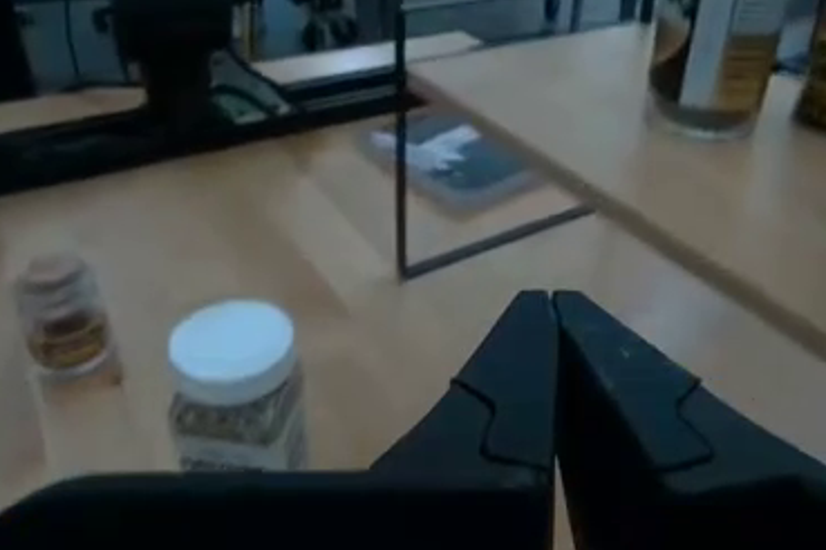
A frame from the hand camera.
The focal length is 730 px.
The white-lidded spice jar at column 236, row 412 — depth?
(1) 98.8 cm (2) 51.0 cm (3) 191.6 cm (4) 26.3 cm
4
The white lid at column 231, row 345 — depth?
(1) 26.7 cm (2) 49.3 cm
1
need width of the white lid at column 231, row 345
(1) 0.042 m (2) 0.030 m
1
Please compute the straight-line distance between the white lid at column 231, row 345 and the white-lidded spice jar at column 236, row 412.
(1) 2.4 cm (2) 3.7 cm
1
